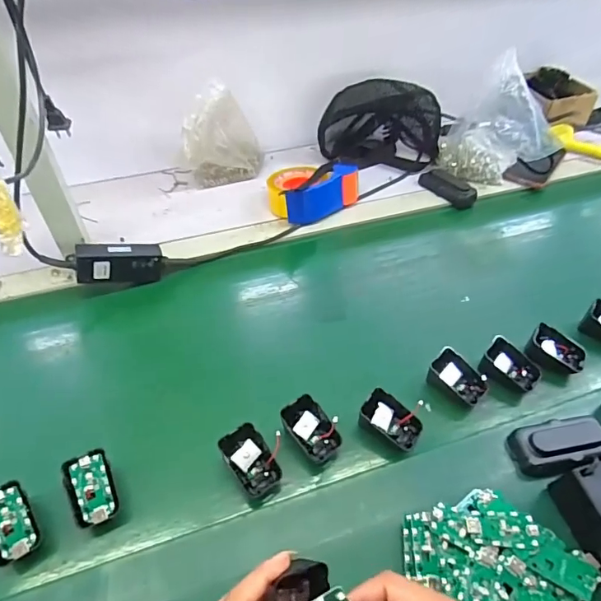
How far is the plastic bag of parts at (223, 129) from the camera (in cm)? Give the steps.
Edge pixels: (209, 85), (255, 177)
True span: about 18.9 cm
Span in the image = sqrt((255 - 209)^2 + (177 - 85)^2) = 103 px
Focal length: about 460 px
Distance from the camera = focal length * true span / span in the image = 460 * 18.9 / 103 = 84.4 cm
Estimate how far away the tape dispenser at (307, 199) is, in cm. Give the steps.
Edge pixels: (268, 199), (358, 190)
True span: about 16.2 cm
Span in the image = sqrt((358 - 268)^2 + (199 - 190)^2) = 90 px
Distance from the camera = focal length * true span / span in the image = 460 * 16.2 / 90 = 82.8 cm
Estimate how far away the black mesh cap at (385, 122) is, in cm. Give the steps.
Edge pixels: (317, 128), (441, 127)
True span: about 24.9 cm
Span in the image = sqrt((441 - 317)^2 + (128 - 127)^2) = 124 px
Distance from the camera = focal length * true span / span in the image = 460 * 24.9 / 124 = 92.4 cm
